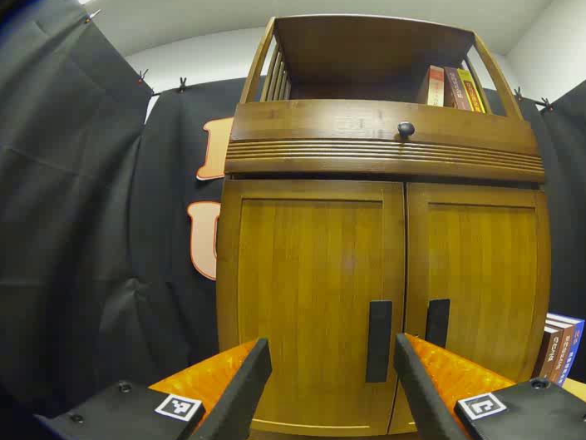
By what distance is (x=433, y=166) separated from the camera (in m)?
0.358

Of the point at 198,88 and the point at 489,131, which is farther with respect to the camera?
the point at 198,88

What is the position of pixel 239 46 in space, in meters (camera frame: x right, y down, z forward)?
(-0.467, -1.496, 1.617)

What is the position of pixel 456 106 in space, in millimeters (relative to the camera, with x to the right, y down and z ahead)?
(390, -320, 506)

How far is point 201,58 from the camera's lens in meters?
1.673

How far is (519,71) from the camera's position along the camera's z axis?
1131 mm

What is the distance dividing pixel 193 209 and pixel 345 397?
87.6 centimetres

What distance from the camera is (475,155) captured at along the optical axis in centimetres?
34.9

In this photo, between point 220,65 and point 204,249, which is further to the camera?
point 220,65

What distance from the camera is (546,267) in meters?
0.291

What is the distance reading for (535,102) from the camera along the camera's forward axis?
2.649 ft

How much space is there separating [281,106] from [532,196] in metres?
0.486

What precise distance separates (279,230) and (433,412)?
340 mm

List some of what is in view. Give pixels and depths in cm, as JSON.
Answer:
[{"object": "shoe cabinet", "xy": [381, 249], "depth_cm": 36.3}]

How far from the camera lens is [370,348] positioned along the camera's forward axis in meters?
0.310

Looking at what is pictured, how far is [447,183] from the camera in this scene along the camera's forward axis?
366 mm

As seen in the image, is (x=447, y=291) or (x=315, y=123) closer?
(x=447, y=291)

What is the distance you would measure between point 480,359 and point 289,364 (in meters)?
0.313
